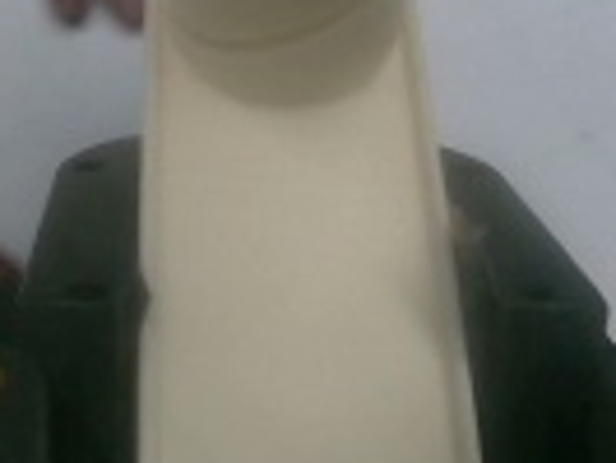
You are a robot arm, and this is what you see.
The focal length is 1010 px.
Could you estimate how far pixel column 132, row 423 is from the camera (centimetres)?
8.2 cm
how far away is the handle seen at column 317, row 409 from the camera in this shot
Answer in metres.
0.083 m
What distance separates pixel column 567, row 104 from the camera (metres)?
0.224 m
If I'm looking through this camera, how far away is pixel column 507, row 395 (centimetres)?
8.2 cm
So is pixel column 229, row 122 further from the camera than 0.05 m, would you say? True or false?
True
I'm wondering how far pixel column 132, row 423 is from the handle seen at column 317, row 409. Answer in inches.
0.6 in
